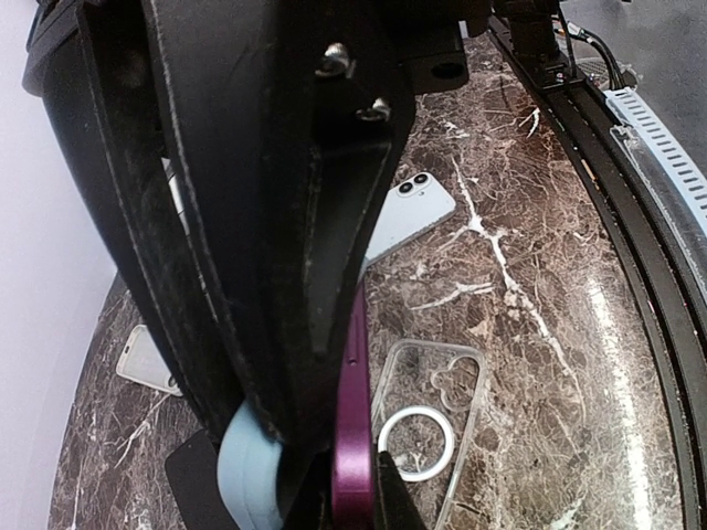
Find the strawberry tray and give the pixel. can't see any strawberry tray
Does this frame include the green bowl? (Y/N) N
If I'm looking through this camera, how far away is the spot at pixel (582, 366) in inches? approximately 8.7 in
